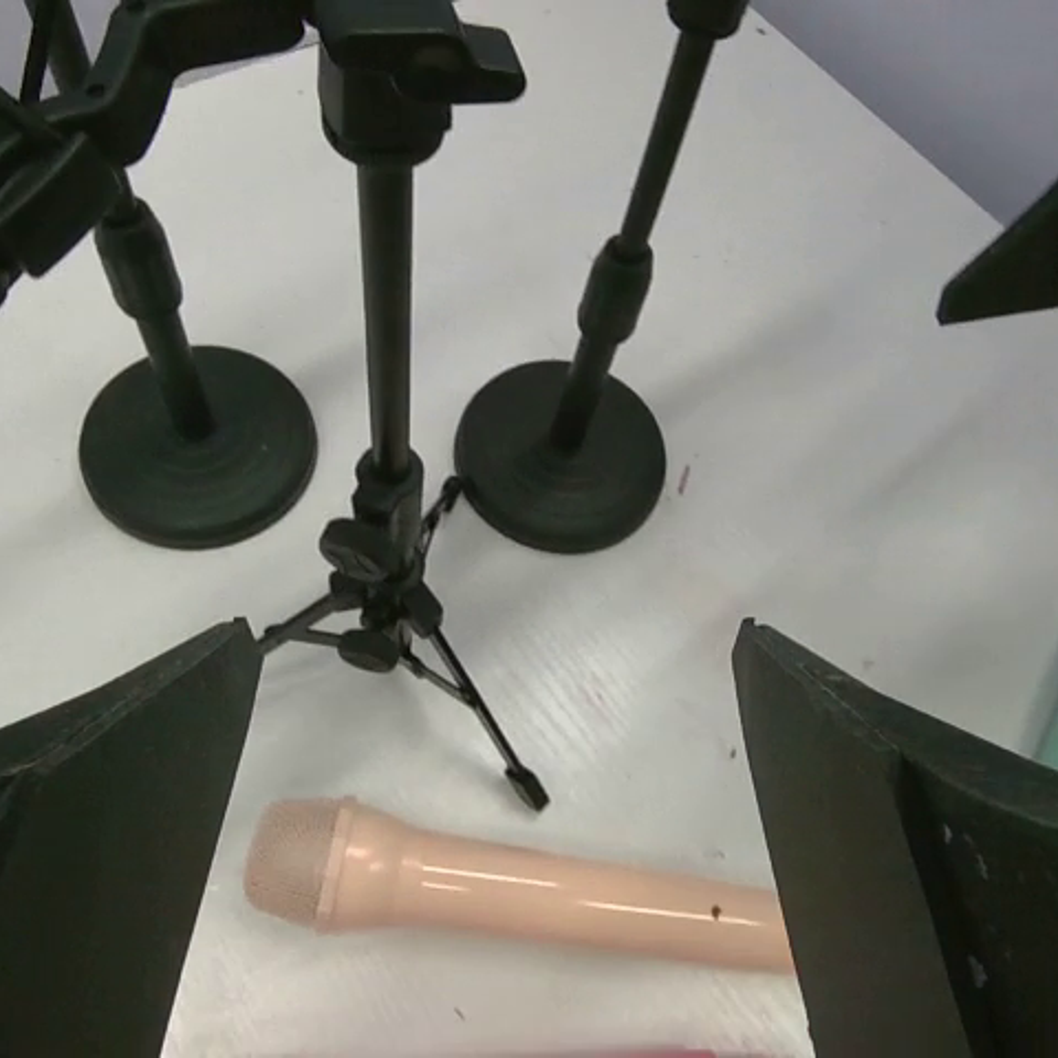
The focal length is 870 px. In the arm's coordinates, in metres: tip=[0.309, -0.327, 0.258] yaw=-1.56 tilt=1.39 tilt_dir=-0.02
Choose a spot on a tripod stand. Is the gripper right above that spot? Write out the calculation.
Tripod stand: pixel (395, 60)
Spot straight below the gripper: (432, 848)
Gap right in the picture ≈ -0.024 m
Gap up in the picture ≈ 0.079 m
Picture right, in the arm's axes = (cos(yaw), sin(yaw)) = (cos(-1.56), sin(-1.56)) = (0.011, -1.000)
Picture up, in the arm's axes = (-sin(yaw), cos(yaw)) = (1.000, 0.011)
Move = gap right × picture right + gap up × picture up = -0.024 × (0.011, -1.000) + 0.079 × (1.000, 0.011) = (0.079, 0.025) m
Target = tip + move = (0.309, -0.327) + (0.079, 0.025) = (0.388, -0.302) m
Length of the move = √(0.079² + 0.025²) = 0.083 m
Lined up (within 0.02 m)? 0.083 ≥ 0.02, so no
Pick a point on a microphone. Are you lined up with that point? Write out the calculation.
Microphone: pixel (331, 865)
Spot straight below the gripper: (432, 848)
Gap right in the picture ≈ -0.036 m
Gap up in the picture ≈ -0.009 m
Picture right, in the arm's axes = (cos(yaw), sin(yaw)) = (cos(-1.56), sin(-1.56)) = (0.011, -1.000)
Picture up, in the arm's axes = (-sin(yaw), cos(yaw)) = (1.000, 0.011)
Move = gap right × picture right + gap up × picture up = -0.036 × (0.011, -1.000) + (-0.009) × (1.000, 0.011) = (-0.009, 0.036) m
Target = tip + move = (0.309, -0.327) + (-0.009, 0.036) = (0.300, -0.291) m
Length of the move = √((-0.009)² + 0.036²) = 0.037 m
Lined up (within 0.02 m)? 0.037 ≥ 0.02, so no
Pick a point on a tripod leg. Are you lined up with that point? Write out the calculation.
Tripod leg: pixel (527, 783)
Spot straight below the gripper: (432, 848)
Gap right in the picture ≈ 0.038 m
Gap up in the picture ≈ 0.030 m
Picture right, in the arm's axes = (cos(yaw), sin(yaw)) = (cos(-1.56), sin(-1.56)) = (0.011, -1.000)
Picture up, in the arm's axes = (-sin(yaw), cos(yaw)) = (1.000, 0.011)
Move = gap right × picture right + gap up × picture up = 0.038 × (0.011, -1.000) + 0.030 × (1.000, 0.011) = (0.030, -0.038) m
Target = tip + move = (0.309, -0.327) + (0.030, -0.038) = (0.339, -0.365) m
Length of the move = √(0.030² + (-0.038)²) = 0.048 m
Lined up (within 0.02 m)? 0.048 ≥ 0.02, so no
